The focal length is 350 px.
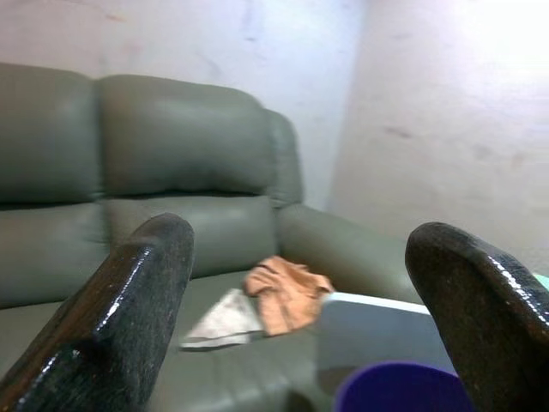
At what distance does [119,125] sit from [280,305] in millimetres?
612

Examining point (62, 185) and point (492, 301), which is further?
point (62, 185)

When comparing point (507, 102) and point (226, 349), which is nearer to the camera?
point (226, 349)

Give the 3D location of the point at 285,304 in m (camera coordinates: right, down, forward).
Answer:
(0.018, 0.249, 0.871)

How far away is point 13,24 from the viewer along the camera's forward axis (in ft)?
2.946

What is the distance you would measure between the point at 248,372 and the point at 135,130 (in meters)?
0.638

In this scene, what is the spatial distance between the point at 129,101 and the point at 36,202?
333 millimetres

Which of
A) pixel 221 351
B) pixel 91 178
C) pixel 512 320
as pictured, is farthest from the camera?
pixel 91 178

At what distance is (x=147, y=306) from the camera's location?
69 mm

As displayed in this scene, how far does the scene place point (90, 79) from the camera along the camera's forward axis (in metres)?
0.907

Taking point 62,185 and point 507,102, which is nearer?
point 62,185

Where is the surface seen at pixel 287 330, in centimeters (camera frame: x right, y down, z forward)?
(2.3, 29.5, 81.9)

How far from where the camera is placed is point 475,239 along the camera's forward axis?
0.264 ft

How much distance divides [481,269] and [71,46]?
3.916ft

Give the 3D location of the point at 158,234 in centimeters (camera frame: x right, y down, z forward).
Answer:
(-2.8, 0.7, 8.1)

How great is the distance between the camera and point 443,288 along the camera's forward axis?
83 millimetres

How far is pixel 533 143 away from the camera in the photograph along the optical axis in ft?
3.197

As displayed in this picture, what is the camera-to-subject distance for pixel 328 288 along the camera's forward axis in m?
0.897

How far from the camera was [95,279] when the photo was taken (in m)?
0.065

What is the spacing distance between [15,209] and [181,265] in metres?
0.934

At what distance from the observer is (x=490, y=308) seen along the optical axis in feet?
0.219

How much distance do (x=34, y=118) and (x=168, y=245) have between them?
0.923 metres

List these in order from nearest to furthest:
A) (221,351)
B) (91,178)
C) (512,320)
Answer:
(512,320) → (221,351) → (91,178)
